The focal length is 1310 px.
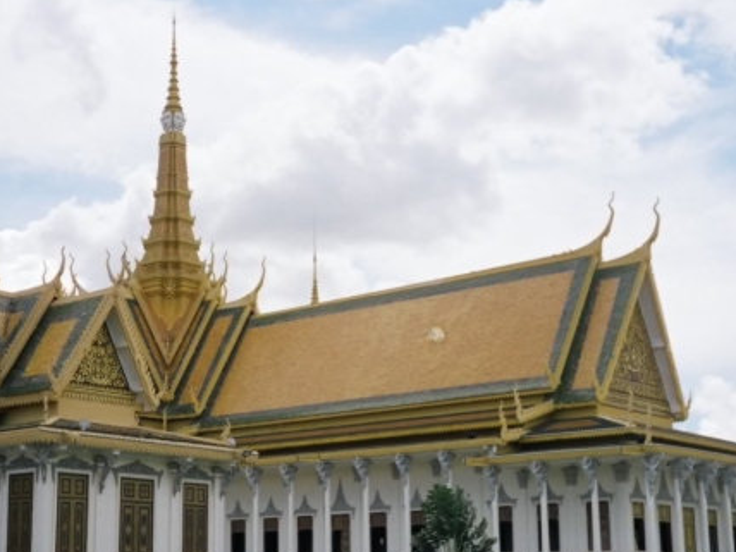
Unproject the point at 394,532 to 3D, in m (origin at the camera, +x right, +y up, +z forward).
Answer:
(0.81, -7.78, 39.46)

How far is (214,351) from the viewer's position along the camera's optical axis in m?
49.1

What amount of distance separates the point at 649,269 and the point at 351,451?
35.2 ft

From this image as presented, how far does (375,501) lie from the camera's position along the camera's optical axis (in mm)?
40288

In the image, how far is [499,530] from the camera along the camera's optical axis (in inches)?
1485

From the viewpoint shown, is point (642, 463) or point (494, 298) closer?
point (642, 463)

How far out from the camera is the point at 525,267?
43.1 meters

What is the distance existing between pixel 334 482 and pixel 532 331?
7809 mm

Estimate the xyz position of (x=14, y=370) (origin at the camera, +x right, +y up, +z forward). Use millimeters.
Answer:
(-7103, -1896, 25911)

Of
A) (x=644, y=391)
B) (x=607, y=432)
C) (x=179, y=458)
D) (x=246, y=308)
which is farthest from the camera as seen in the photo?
(x=246, y=308)

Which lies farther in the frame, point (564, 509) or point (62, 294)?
point (564, 509)

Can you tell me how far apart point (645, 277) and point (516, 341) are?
14.9 ft

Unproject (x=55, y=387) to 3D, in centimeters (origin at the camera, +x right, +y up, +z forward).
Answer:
(-593, -212, 2453)

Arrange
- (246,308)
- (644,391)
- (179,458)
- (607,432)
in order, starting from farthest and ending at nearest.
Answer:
(246,308) → (644,391) → (607,432) → (179,458)

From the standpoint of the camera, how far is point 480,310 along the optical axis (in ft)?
141

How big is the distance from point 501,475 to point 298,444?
7064mm

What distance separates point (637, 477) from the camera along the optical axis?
35318mm

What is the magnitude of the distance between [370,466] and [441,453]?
10.9 ft

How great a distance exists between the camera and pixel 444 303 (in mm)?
44585

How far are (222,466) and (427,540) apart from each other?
22.2 ft

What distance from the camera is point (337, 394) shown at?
141 ft

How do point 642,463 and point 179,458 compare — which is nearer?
point 179,458

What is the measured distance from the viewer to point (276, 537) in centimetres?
4241
